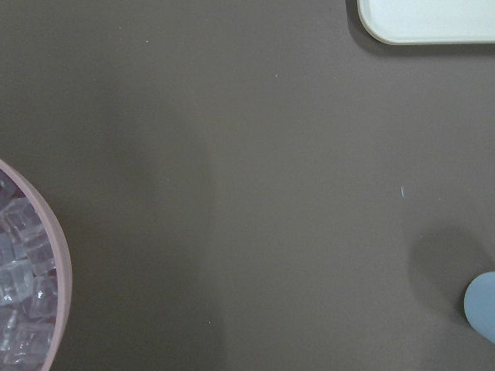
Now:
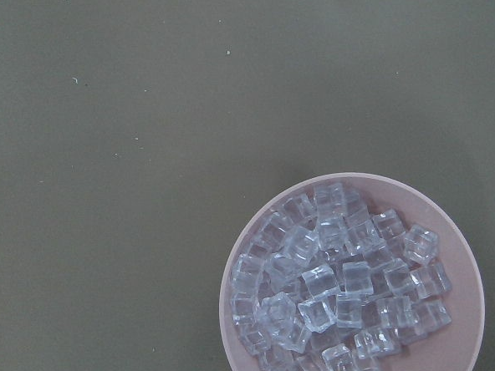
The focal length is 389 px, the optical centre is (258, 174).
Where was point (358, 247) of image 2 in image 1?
out of view
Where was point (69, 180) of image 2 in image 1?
out of view
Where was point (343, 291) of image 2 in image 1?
out of view
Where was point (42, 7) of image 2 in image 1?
out of view
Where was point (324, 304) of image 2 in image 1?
out of view
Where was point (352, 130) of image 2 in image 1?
[63, 97]
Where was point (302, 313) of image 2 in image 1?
out of view
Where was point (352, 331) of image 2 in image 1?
out of view
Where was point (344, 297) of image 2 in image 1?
out of view
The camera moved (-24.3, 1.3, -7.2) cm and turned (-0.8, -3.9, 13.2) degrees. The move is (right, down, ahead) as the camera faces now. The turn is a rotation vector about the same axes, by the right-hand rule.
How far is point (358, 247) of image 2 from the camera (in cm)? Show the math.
Same point in image 1: out of view, so can't triangulate
Depth ≈ 32.4 cm
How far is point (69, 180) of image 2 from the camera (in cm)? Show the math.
Same point in image 1: out of view, so can't triangulate
Depth ≈ 37.6 cm
